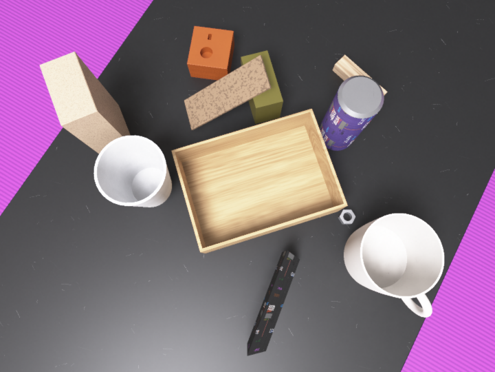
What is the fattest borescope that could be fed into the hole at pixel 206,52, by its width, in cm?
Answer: ~2 cm
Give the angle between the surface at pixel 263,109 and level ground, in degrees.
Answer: ~89 degrees
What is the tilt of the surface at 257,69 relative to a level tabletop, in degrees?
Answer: ~33 degrees
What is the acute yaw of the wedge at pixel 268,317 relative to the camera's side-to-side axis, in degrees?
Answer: ~68 degrees
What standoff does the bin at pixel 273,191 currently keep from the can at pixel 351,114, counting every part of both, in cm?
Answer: ~1 cm
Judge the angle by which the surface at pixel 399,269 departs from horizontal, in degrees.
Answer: ~0 degrees
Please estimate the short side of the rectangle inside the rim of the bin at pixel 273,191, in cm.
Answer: ~13 cm
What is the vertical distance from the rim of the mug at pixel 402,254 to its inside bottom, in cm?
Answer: ~9 cm
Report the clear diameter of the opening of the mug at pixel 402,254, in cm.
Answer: ~9 cm
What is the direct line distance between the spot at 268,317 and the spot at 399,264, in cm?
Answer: ~20 cm
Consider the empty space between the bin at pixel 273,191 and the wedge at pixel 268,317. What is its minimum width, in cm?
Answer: ~3 cm
